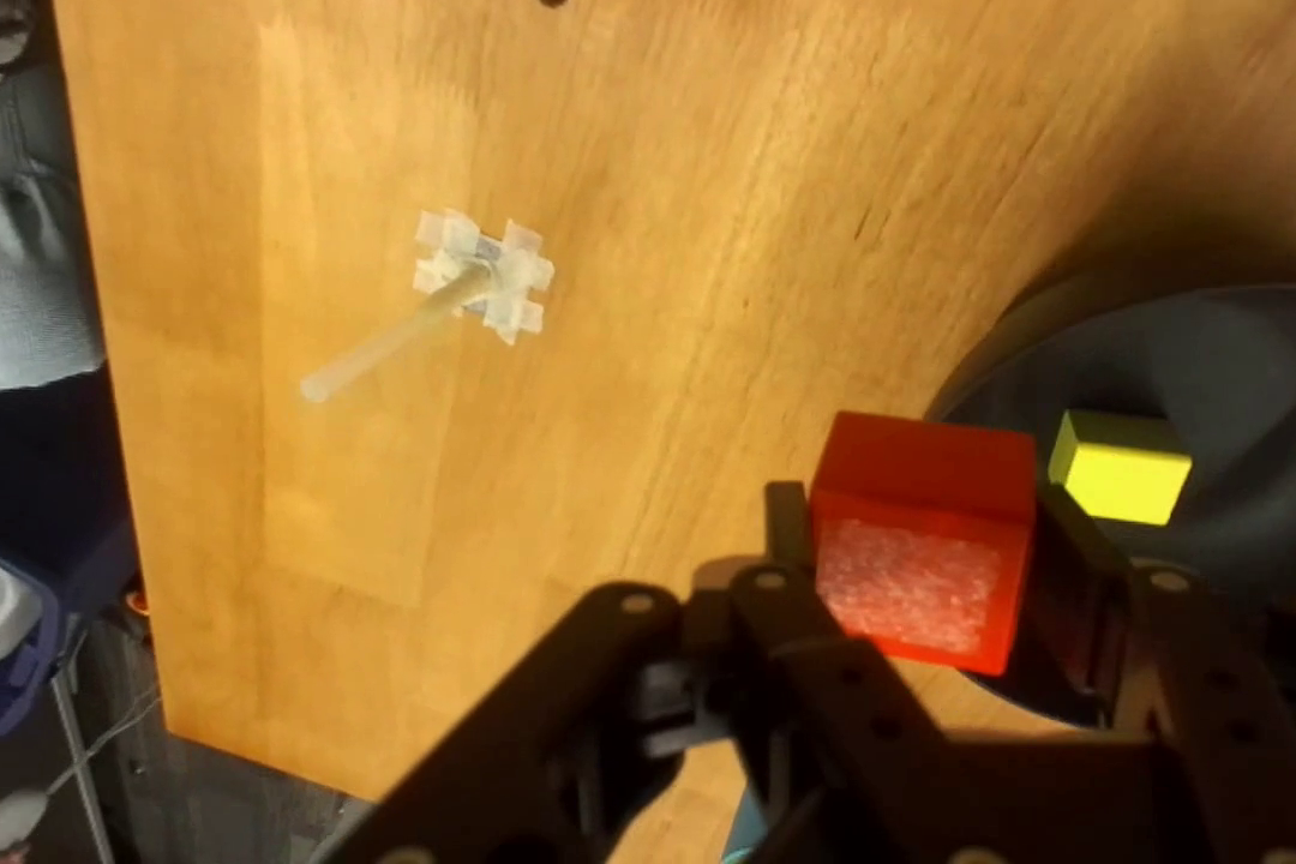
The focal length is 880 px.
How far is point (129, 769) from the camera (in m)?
2.29
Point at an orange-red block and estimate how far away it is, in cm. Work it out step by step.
Pixel: (922, 499)
Opposite edges: (813, 527), (1029, 557)
Apparent span = √((1029 − 813)² + (557 − 527)²) = 218 px
True span ≈ 3.5 cm
Distance from the camera = focal length × true span / apparent span = 880 × 3.5 / 218 = 14.1 cm
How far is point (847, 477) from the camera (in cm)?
14.9
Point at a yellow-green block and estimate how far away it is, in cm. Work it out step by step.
Pixel: (1119, 463)
Opposite edges: (1113, 518), (1126, 417)
Apparent span = √((1126 − 1113)² + (518 − 417)²) = 102 px
True span ≈ 3.3 cm
Distance from the camera = focal length × true span / apparent span = 880 × 3.3 / 102 = 28.5 cm
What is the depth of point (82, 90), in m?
0.29
